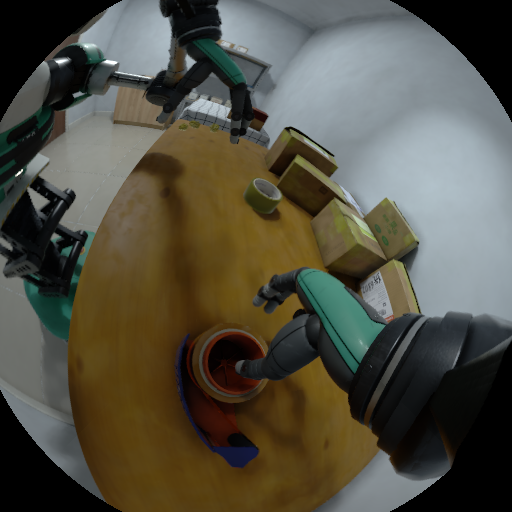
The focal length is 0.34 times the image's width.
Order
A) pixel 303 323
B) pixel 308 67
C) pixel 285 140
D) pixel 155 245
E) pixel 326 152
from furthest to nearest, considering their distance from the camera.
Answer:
1. pixel 308 67
2. pixel 326 152
3. pixel 285 140
4. pixel 155 245
5. pixel 303 323

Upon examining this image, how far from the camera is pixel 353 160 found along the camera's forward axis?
68.8 cm

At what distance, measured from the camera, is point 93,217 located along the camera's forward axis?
0.84m

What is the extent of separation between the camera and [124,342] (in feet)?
0.51

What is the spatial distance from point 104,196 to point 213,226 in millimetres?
1347

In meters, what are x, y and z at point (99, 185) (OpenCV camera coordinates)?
(-1.329, -0.599, 0.965)

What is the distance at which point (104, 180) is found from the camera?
1014 mm

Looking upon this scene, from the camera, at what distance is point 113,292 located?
0.589 ft

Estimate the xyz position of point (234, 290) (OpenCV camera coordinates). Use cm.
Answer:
(-3.5, 5.7, 28.1)

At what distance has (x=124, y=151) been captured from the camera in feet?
4.24

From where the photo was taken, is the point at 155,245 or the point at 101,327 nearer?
the point at 101,327

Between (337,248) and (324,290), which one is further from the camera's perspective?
(337,248)

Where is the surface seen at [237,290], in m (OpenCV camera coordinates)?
(-0.031, 0.057, 0.283)

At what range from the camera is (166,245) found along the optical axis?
0.856 ft

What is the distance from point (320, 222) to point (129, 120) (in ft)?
9.71

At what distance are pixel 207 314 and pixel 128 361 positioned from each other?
134 millimetres

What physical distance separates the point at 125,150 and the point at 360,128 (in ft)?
7.18

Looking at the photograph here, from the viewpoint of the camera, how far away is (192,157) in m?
0.44

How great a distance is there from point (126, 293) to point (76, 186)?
1.63 metres

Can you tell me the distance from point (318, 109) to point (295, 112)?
0.36 meters

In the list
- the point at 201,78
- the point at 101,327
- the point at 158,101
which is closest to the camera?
the point at 201,78

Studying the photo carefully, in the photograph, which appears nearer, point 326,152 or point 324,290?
point 324,290

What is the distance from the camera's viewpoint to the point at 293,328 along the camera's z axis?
0.303 ft
